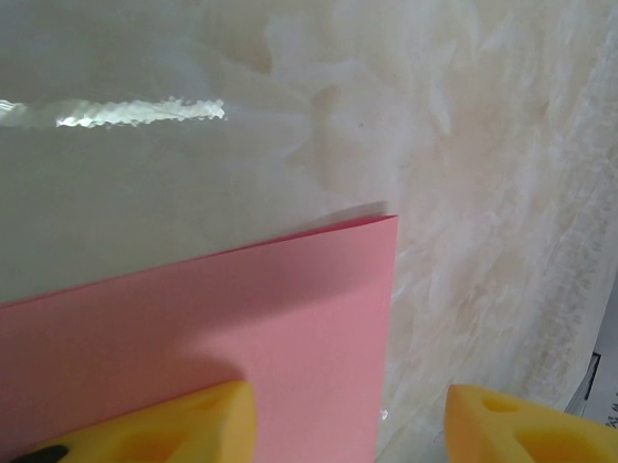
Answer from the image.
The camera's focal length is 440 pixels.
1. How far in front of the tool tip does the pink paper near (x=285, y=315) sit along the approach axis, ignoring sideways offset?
1.3 cm
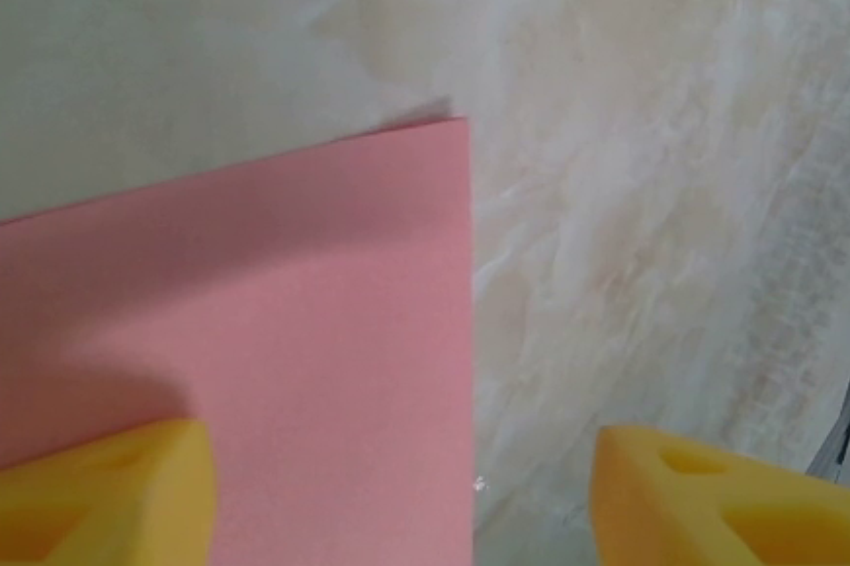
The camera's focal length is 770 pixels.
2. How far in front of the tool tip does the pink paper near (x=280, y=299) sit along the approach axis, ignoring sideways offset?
1.3 cm
